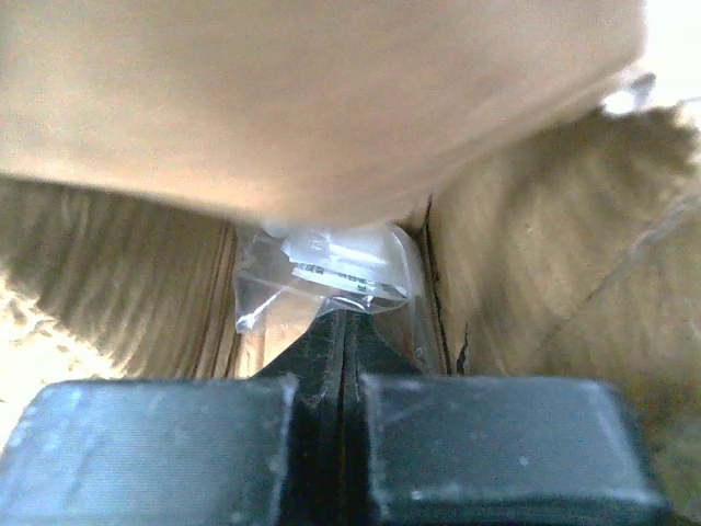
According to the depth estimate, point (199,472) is three centimetres from the camera.
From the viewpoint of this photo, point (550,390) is three centimetres away.
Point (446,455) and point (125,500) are two centimetres apart.
